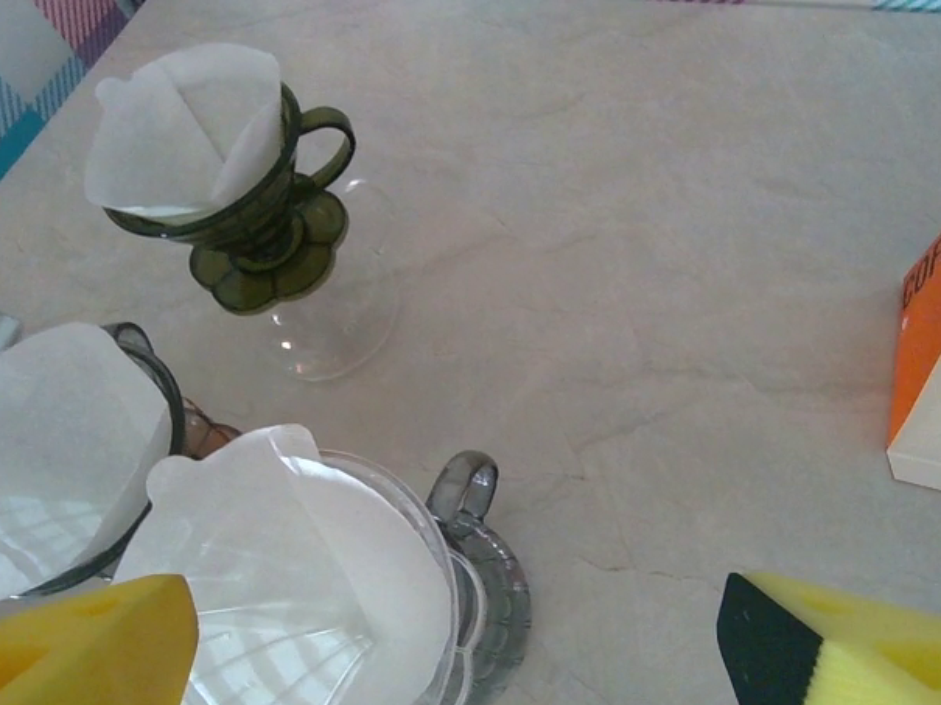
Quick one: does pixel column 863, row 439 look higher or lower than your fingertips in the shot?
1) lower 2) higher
2
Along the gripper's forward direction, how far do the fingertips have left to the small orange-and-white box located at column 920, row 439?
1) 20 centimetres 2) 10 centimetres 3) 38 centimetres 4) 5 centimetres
1
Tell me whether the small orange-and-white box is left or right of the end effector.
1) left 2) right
2
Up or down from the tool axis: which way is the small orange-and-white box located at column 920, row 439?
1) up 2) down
2
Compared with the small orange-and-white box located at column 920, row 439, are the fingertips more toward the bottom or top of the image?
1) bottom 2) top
1
